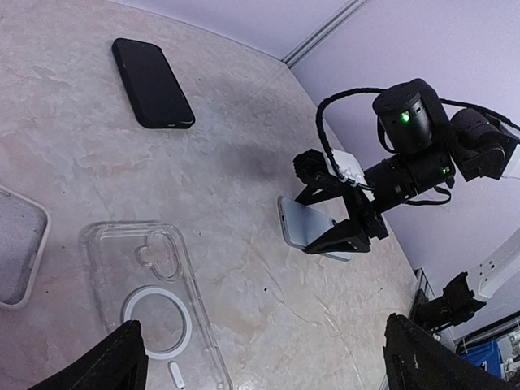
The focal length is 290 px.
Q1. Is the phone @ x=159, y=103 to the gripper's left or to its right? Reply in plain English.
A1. With respect to the fingers, the phone @ x=159, y=103 is located on the left.

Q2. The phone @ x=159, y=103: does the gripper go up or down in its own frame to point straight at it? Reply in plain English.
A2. To aim directly at the phone @ x=159, y=103, the end effector must shift, in its own frame, up.

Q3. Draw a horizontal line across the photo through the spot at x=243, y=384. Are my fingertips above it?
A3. Yes.

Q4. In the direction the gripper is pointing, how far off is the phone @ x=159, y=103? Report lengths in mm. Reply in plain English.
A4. For the fingertips to be even with the phone @ x=159, y=103, the arm must advance 248 millimeters.

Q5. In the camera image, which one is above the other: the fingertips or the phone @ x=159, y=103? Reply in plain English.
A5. In the camera image, the phone @ x=159, y=103 is above the fingertips.

